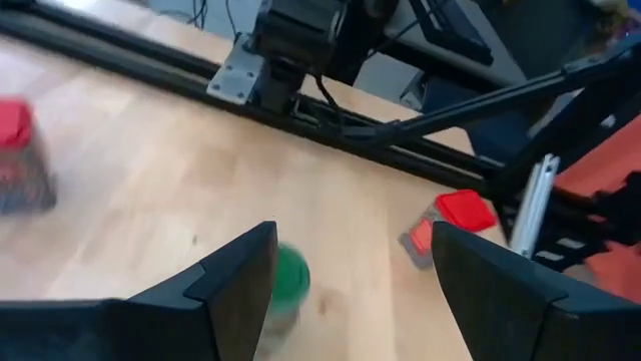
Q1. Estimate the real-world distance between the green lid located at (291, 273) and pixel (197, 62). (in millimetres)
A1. 359 millimetres

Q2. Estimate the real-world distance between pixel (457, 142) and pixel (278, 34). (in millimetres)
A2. 380 millimetres

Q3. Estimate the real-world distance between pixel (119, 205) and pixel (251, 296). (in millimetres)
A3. 268 millimetres

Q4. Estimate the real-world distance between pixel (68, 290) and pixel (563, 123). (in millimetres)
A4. 539 millimetres

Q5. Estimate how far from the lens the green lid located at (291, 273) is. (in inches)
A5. 7 inches

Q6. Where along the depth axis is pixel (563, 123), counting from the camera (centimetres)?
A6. 40 centimetres

